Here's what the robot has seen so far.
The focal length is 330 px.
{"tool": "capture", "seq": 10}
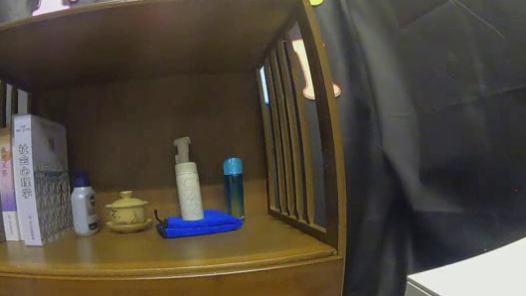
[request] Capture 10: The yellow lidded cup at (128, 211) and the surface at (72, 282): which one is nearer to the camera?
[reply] The surface at (72, 282)
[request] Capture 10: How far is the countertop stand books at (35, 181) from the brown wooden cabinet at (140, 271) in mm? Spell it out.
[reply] Two hundred sixty-six millimetres
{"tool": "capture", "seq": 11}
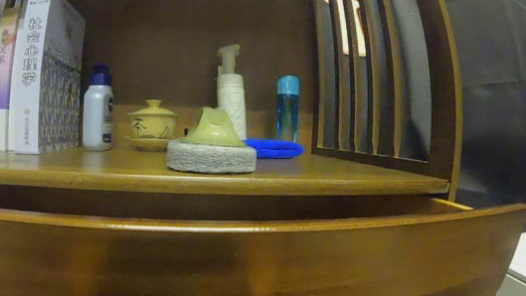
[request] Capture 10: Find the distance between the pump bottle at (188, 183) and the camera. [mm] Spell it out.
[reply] Five hundred ninety-nine millimetres
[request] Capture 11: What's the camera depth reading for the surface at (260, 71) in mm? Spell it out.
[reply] Five hundred ninety-six millimetres
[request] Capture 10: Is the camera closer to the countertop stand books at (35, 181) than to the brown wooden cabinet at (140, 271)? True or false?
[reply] False
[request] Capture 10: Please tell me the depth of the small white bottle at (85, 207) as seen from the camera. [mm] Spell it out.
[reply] Four hundred ninety-nine millimetres
